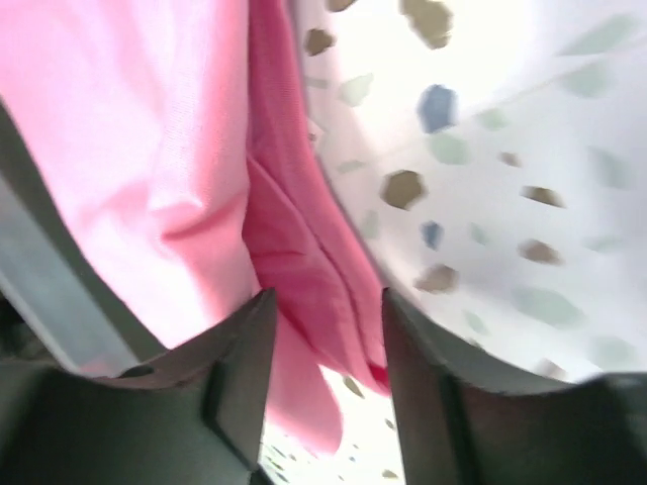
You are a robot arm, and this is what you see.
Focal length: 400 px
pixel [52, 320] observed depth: 24.9 inches
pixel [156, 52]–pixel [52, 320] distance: 25.2 inches
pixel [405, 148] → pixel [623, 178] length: 2.5 inches
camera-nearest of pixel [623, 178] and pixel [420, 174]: pixel [623, 178]
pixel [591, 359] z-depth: 5.5 inches
